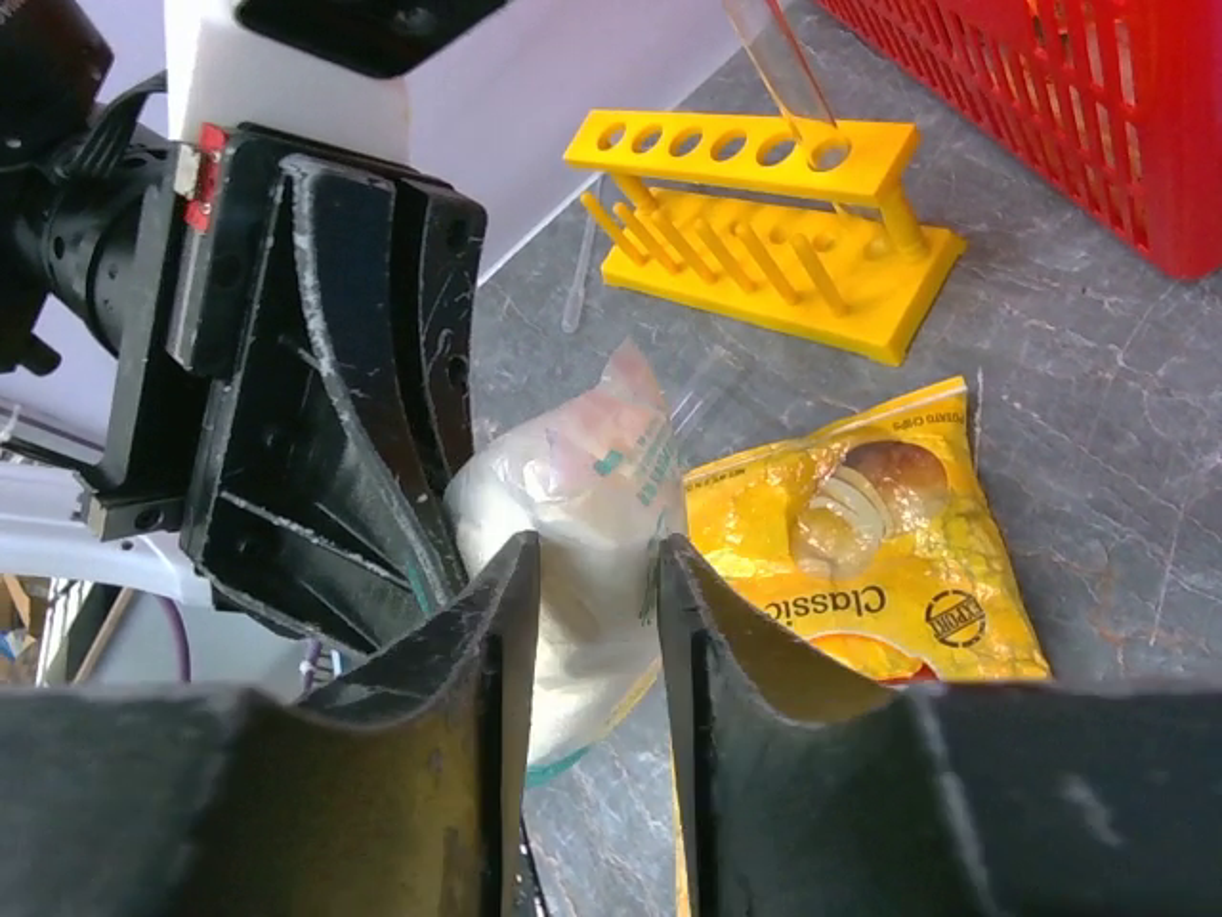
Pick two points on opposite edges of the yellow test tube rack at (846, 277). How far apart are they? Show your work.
Real span: about 24.4 cm
Opposite edges: (567, 149), (952, 259)
Span in the image = sqrt((952 - 567)^2 + (259 - 149)^2) = 400 px
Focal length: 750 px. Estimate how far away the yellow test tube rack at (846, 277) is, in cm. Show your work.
Distance = focal length * real span / span in the image = 750 * 24.4 / 400 = 45.8 cm
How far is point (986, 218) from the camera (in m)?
0.40
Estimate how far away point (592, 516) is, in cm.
14.5
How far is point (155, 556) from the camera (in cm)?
40.0
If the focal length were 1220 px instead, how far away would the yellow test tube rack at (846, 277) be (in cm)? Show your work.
Distance = focal length * real span / span in the image = 1220 * 24.4 / 400 = 74.4 cm
